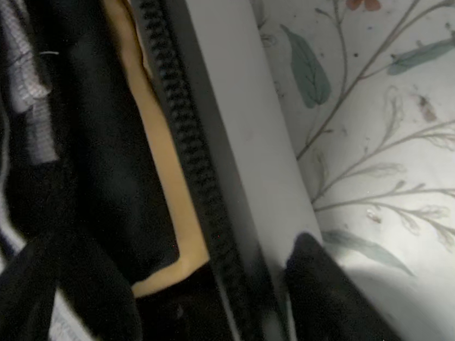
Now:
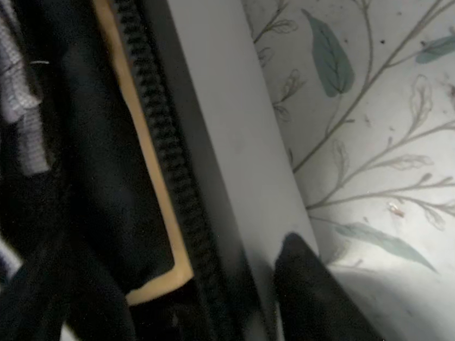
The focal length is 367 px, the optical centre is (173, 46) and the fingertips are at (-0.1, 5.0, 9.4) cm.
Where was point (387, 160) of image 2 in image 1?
[363, 169]
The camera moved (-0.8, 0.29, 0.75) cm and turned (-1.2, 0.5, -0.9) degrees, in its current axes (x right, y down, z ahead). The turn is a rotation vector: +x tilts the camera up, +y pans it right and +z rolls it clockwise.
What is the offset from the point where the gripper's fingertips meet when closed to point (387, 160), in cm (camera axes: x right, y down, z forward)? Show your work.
In image 1: (363, 169)
Lens distortion: small
Without the rotation = (363, 169) rotated by (1.2, -0.5, 0.9) degrees = (356, 163)
Parallax in x = 356 - 387 = -31 px
Pixels from centre = 356 - 173 = 183 px
Depth = (focal length * move right - pixels from centre * move ahead) / parallax = (367 * (-0.8) - 183 * 0.75) / (-31) = (-293.6 - 137.25) / (-31) = -430.85 / (-31) = 13.9 cm
Right of the camera ~ 8.1 cm
Down from the camera ~ 4.1 cm
From the fingertips = (right, down, depth) - fingertips = (8.1, 4.1, 13.9) - (-0.1, 5.0, 9.4) = (8.2, -0.9, 4.5) cm
Would closing now pinch that exact spot? no
